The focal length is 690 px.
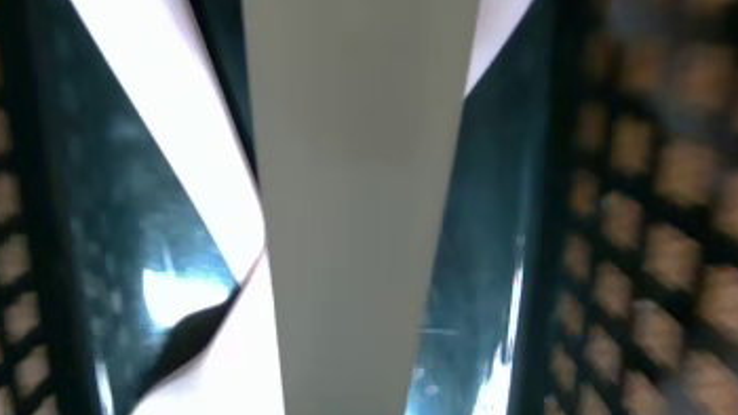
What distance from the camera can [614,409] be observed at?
0.116 metres

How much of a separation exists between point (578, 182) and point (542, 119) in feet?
0.059

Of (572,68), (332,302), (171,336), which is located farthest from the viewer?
(171,336)

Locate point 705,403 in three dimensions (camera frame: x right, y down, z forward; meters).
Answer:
(0.045, 0.026, 0.092)

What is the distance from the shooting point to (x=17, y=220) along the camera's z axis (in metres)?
0.127

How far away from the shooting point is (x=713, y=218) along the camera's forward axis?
89 millimetres

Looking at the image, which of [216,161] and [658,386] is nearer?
[658,386]

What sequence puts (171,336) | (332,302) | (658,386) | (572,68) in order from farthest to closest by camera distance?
(171,336) > (572,68) > (658,386) > (332,302)

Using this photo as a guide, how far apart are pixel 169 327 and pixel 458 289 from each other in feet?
0.216

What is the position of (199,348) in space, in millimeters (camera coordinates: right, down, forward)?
(-39, 33, 155)

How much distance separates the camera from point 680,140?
0.315ft

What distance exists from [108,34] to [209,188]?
0.036 meters

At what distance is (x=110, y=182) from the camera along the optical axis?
0.467 feet

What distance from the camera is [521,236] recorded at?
0.489 feet

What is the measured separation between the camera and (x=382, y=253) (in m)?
0.080

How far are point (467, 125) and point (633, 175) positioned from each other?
0.132 ft

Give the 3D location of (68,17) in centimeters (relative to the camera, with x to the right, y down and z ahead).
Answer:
(-5.9, -3.7, 13.2)

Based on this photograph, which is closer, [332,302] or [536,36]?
[332,302]

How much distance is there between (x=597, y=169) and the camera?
4.74 inches

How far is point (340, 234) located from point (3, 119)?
0.261ft

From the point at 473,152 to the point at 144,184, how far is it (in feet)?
0.226

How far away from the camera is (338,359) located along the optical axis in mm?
84

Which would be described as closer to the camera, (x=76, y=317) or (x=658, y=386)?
(x=658, y=386)
